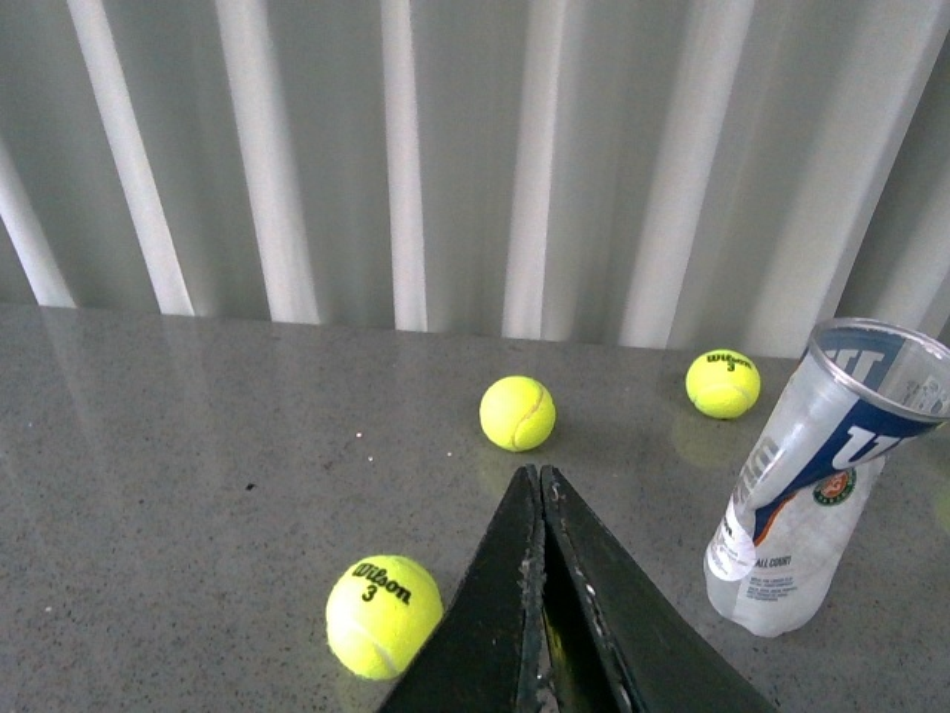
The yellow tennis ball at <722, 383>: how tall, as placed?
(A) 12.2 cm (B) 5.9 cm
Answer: (B)
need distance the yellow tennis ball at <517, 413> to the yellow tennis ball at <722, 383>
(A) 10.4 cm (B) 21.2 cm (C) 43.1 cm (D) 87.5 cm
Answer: (B)
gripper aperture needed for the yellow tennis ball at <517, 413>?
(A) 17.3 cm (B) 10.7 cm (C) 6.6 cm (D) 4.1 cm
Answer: (C)
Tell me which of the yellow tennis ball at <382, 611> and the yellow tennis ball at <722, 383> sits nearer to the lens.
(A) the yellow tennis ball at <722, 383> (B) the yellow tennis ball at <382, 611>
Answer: (B)
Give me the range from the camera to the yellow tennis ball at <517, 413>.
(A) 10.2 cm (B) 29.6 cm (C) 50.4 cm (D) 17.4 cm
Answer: (C)
